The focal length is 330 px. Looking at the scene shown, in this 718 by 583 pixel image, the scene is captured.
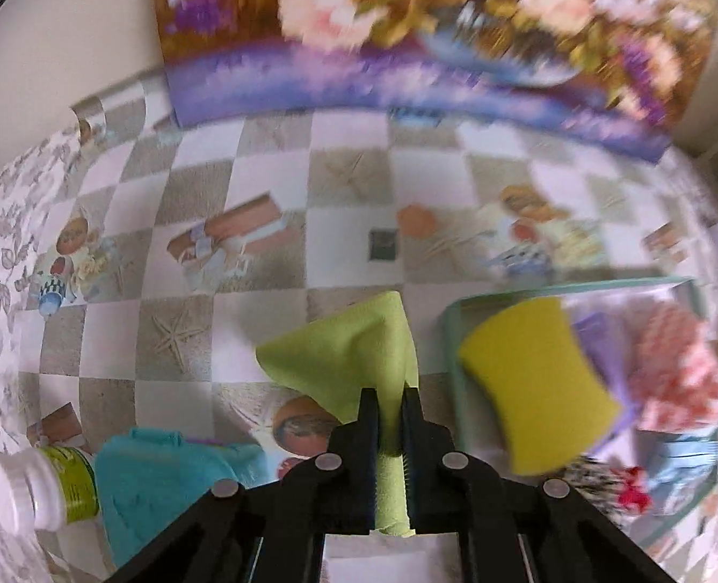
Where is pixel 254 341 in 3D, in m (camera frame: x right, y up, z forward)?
(-0.070, -0.032, 0.209)

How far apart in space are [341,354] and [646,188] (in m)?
0.420

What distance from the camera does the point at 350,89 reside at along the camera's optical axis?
26.3 centimetres

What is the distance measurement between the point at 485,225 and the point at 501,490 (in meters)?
0.217

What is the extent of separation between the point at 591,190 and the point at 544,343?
21.1cm

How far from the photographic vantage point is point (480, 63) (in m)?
0.235

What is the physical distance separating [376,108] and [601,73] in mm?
247

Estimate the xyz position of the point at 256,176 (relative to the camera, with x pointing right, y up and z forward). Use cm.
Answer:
(-8.5, 9.5, 25.2)

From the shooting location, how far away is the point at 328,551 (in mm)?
163

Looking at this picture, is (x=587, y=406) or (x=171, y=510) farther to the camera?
(x=587, y=406)

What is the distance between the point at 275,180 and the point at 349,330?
174 millimetres

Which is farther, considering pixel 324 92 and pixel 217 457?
pixel 324 92

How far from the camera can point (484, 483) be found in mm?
63

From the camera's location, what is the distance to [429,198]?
0.812 feet

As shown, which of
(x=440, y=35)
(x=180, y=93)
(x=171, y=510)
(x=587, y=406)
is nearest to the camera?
(x=171, y=510)

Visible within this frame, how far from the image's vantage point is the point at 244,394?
7.76 inches

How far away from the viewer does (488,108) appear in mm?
275

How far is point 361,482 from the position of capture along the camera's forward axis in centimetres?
7.1

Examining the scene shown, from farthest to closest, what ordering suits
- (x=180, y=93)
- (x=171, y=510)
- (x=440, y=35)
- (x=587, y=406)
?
1. (x=180, y=93)
2. (x=440, y=35)
3. (x=587, y=406)
4. (x=171, y=510)

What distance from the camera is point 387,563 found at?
16.0cm

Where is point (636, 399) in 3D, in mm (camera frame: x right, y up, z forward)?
(207, -78, 171)

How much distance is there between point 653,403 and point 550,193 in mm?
205

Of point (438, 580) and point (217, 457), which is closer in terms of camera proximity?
point (217, 457)
